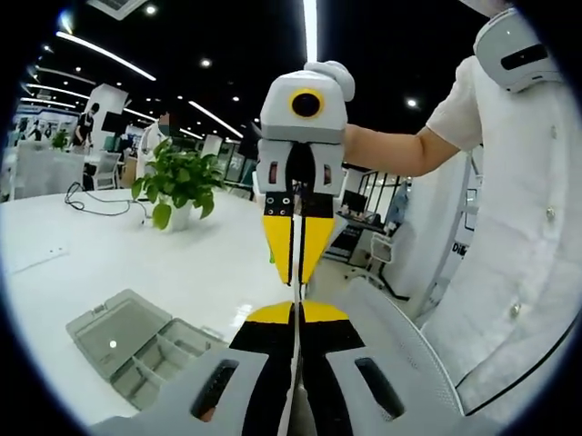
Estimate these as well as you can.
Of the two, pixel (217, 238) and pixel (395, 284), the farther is pixel (395, 284).
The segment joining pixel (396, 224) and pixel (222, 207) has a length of 2.35 m.
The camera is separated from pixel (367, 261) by 2.83 m.
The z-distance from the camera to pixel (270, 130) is 0.16 m.
